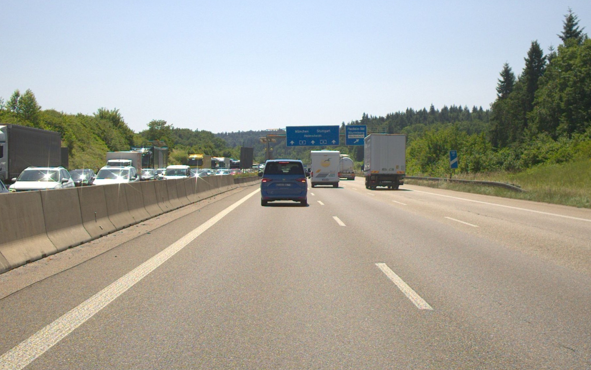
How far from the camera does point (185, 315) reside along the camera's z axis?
11.6 meters

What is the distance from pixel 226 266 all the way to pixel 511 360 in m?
8.93

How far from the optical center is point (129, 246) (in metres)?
21.6

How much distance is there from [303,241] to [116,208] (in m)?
6.19

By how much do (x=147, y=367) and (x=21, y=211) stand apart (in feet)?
33.3

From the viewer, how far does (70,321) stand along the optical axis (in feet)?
36.4

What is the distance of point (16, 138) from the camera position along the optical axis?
198 ft

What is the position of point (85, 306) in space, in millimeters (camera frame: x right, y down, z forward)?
(-2283, 1312, 12287)

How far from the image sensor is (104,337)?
33.0ft

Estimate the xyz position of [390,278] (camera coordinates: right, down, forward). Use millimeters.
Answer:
(1314, 1278, 15586)

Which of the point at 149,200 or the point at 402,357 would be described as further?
the point at 149,200

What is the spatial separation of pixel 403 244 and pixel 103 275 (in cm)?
815

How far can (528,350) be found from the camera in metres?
9.55

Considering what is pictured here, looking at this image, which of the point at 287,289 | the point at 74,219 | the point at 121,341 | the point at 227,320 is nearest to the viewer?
the point at 121,341

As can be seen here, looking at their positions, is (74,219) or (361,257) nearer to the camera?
(361,257)

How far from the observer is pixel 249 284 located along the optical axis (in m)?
14.7

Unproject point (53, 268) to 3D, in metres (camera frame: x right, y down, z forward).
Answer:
(-3.63, 1.25, 16.97)

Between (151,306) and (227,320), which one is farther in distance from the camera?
(151,306)

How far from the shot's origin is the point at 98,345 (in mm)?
9561

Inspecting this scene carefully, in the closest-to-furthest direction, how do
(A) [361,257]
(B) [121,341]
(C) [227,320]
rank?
1. (B) [121,341]
2. (C) [227,320]
3. (A) [361,257]

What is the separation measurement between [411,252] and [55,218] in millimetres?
6483

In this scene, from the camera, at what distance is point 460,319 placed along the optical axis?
11.5 m

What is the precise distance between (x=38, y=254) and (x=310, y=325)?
28.0 ft
